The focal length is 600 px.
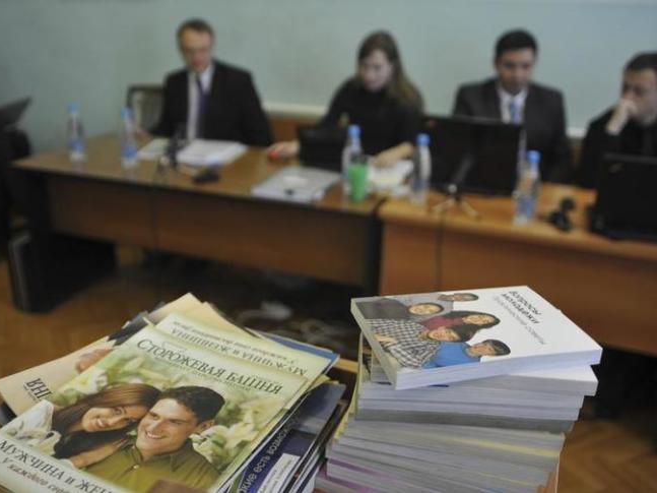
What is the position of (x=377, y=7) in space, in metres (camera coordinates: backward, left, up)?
(-3.27, -0.27, 1.31)

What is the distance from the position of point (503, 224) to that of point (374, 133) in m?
1.05

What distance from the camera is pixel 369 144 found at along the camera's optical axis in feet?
9.02

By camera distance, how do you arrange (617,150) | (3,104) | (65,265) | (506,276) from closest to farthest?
(506,276) < (617,150) < (65,265) < (3,104)

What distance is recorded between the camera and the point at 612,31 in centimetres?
293

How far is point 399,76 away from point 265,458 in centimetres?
231

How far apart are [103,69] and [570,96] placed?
9.72 ft

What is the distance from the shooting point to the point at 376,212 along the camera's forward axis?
204 cm

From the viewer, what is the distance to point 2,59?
4.27 m

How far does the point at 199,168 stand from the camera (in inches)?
96.0

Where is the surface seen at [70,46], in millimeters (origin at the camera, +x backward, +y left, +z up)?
(-4063, 1756, 1362)

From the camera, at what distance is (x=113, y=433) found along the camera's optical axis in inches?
25.8

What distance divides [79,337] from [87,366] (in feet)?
6.17

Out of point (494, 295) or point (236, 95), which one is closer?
point (494, 295)

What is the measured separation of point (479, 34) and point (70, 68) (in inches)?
109

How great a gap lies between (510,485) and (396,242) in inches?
55.0

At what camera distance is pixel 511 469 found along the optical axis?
0.67 m

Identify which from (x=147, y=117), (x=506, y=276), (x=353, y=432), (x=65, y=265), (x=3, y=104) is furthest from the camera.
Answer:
(x=3, y=104)

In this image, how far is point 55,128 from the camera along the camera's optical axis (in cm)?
429

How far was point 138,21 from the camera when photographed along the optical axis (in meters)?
3.82

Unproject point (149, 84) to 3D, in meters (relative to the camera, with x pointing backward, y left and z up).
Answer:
(-3.86, 1.16, 1.04)

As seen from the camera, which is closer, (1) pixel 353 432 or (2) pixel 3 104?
(1) pixel 353 432
